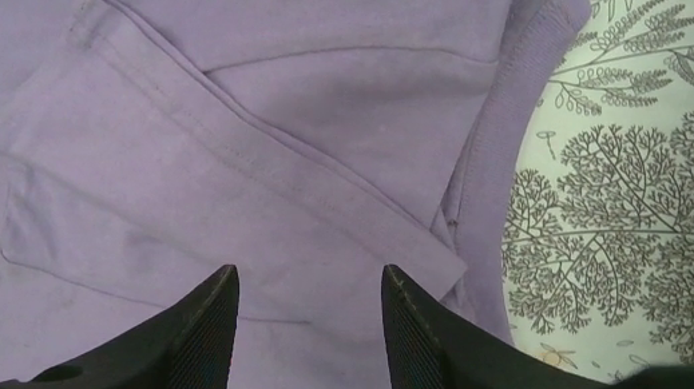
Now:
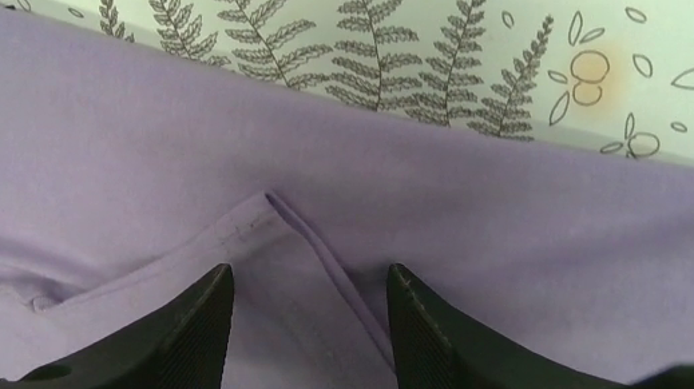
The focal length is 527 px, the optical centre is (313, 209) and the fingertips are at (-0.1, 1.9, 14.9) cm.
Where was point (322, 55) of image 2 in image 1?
out of view
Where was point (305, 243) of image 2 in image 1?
[126, 18]
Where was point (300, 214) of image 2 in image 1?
out of view
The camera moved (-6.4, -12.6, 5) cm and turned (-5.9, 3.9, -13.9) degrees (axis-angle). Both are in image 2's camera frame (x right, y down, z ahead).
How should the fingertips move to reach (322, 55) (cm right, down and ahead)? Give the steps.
Match in image 1: out of view, so can't triangulate
Estimated depth ≈ 14.4 cm
Right of the camera = (x − centre x) × depth ÷ focal length = (322 − 313) × 14.4 ÷ 527 = 0.2 cm
Down from the camera = (y − centre y) × depth ÷ focal length = (55 − 209) × 14.4 ÷ 527 = -4.2 cm
From the fingertips = (right, down, depth) − fingertips = (0.2, -4.2, 14.4) − (-0.1, 1.9, 14.9) = (0.3, -6.1, -0.5) cm
Between the fingers? no
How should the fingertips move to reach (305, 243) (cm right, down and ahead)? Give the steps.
Match in image 1: (126, 18)
Lens distortion: small
Without the rotation = (126, 18) rotated by (5.9, -3.9, 13.9) degrees = (137, -99)
Parallax in y = -99 − 243 = -342 px
Pixels from centre = -99 − 209 = -308 px
Depth = (focal length × move down − pixels from centre × move ahead) ÷ parallax = (527 × (-12.6) − (-308) × 5) ÷ (-342) = (-6640.2 − (-1540)) ÷ (-342) = -5100.2 ÷ (-342) = 14.9 cm
Right of the camera = (x − centre x) × depth ÷ focal length = (305 − 313) × 14.9 ÷ 527 = -0.2 cm
Down from the camera = (y − centre y) × depth ÷ focal length = (243 − 209) × 14.9 ÷ 527 = 1.0 cm
From the fingertips = (right, down, depth) − fingertips = (-0.2, 1.0, 14.9) − (-0.1, 1.9, 14.9) = (-0.1, -0.9, 0.0) cm
Between the fingers? maybe
